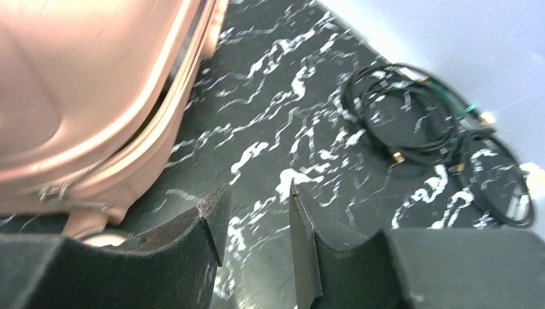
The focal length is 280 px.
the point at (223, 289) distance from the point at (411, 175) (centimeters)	27
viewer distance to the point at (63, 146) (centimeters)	13
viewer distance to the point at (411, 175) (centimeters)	36
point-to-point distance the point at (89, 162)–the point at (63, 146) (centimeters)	2
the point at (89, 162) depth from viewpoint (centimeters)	15
